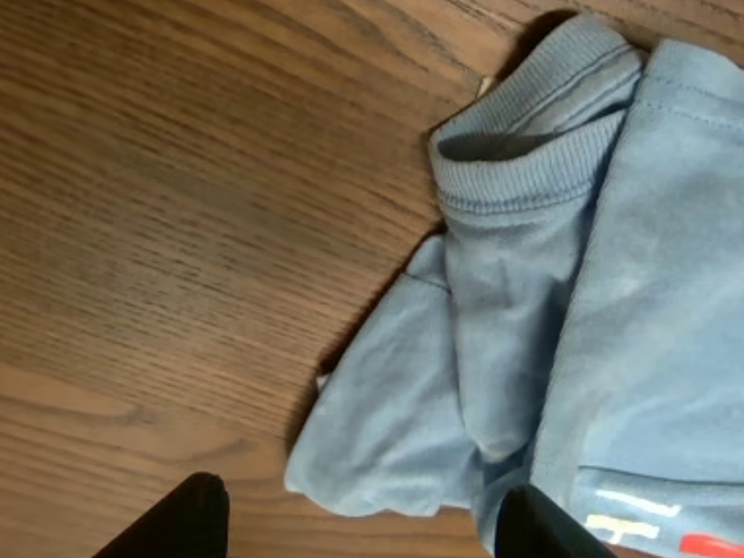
(1) How far is the blue cloth seen at (676, 340) from me, looking through this camera in centimetres?
Solution: 19.8
(2) How far to the side of the end effector does the blue cloth seen at (676, 340) lie in centimetres? Use signs: + is right.
Solution: +9.7
